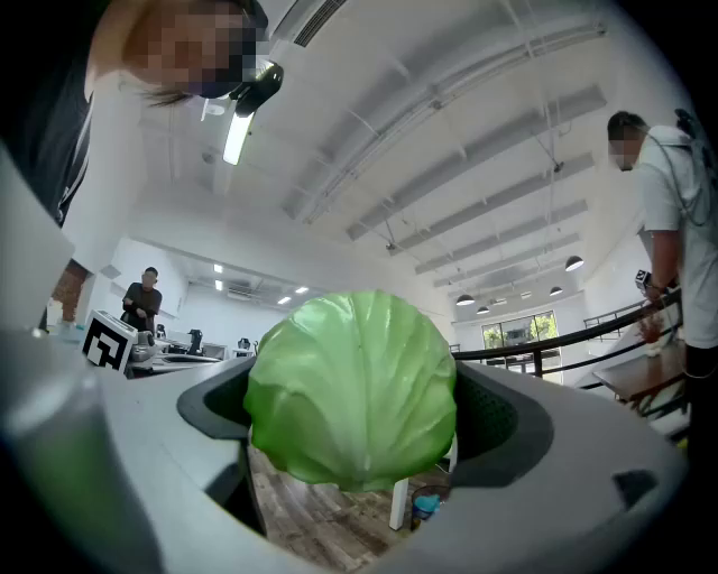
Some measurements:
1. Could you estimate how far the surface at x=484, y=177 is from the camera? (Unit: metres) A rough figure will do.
Roughly 2.34 m.
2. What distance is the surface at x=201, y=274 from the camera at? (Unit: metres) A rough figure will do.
5.11 m.
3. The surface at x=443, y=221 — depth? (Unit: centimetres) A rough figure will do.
Its depth is about 361 cm.
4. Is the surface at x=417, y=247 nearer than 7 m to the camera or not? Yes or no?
Yes.
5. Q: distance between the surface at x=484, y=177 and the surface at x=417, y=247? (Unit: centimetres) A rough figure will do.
I'd say 246 cm.
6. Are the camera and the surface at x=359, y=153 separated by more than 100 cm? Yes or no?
Yes.
